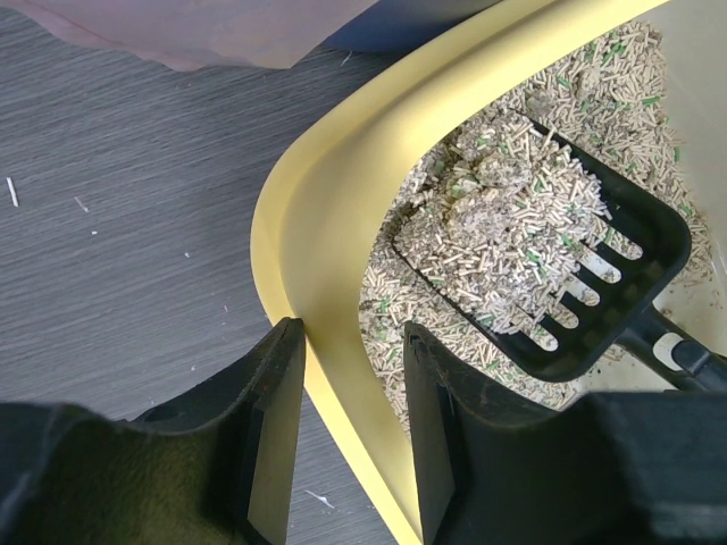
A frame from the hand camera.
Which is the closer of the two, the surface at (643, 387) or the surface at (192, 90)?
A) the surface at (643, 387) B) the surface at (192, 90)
B

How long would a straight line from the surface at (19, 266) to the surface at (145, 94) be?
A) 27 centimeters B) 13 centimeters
B

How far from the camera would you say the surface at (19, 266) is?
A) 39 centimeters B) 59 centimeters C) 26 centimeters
C

